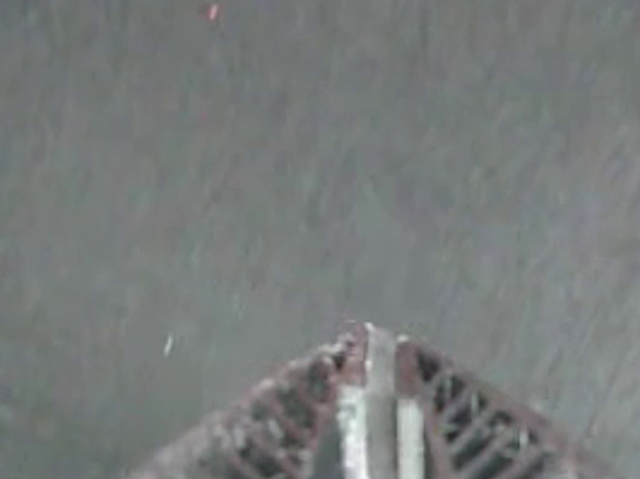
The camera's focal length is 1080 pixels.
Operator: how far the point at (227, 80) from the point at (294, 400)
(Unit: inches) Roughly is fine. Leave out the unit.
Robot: 4
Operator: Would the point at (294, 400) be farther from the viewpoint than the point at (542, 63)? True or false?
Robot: False.
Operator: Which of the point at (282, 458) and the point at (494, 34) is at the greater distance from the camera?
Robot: point at (494, 34)
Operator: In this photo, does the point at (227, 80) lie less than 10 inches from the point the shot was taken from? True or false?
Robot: True.
